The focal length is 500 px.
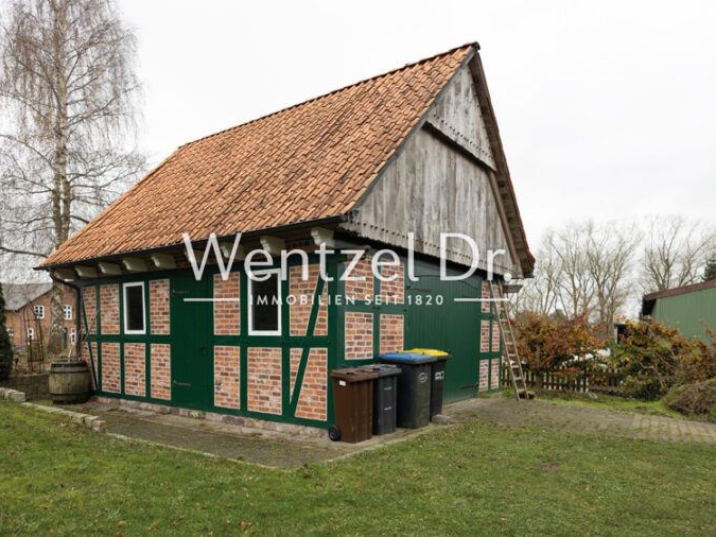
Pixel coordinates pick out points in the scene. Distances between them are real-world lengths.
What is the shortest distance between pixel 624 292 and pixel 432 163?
30.8 meters

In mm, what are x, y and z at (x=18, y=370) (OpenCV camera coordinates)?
(-9498, 2864, 13782)

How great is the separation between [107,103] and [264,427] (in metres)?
14.1

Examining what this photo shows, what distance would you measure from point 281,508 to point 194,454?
231cm

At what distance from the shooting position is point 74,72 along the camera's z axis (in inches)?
659

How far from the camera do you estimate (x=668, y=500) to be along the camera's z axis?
4829mm

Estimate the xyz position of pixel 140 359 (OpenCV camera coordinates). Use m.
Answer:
(-4.45, 1.85, 10.13)

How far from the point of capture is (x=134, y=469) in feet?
17.5

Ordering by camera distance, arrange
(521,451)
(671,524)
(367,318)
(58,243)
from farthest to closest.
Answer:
(58,243) > (367,318) > (521,451) > (671,524)

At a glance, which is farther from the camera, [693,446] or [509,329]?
[509,329]

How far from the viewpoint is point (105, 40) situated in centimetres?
1678

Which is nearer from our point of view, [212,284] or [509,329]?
[212,284]

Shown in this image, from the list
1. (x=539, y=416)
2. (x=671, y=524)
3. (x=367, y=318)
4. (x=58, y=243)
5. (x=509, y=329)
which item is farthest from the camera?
(x=58, y=243)

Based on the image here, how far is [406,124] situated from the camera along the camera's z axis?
788 centimetres

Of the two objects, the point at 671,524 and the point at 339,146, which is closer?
the point at 671,524

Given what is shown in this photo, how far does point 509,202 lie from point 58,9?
1562 cm

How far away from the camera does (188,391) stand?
9.15 m

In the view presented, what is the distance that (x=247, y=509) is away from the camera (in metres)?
4.26

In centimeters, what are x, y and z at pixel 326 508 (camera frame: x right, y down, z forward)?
(-28, 208, 432)

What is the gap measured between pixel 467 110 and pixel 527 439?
6365 millimetres

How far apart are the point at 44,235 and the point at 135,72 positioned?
253 inches

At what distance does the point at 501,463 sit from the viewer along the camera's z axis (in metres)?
5.98

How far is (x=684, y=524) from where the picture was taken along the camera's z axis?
4.25 m
